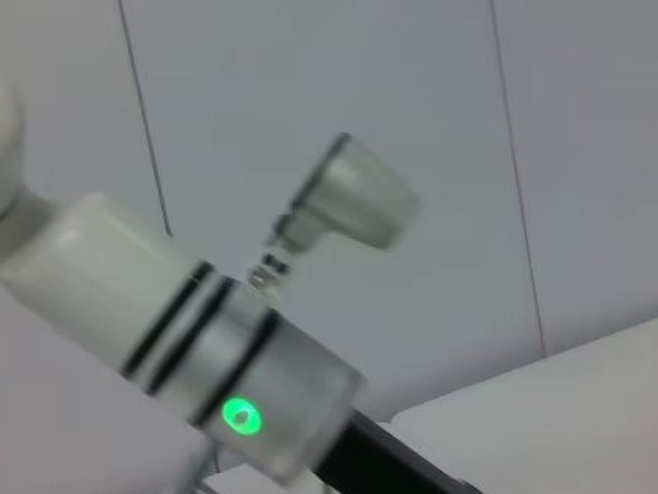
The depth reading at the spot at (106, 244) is 0.395 metres.
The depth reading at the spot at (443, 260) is 0.911 metres.
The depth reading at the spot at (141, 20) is 0.757 metres.
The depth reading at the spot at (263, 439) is 0.395 metres.
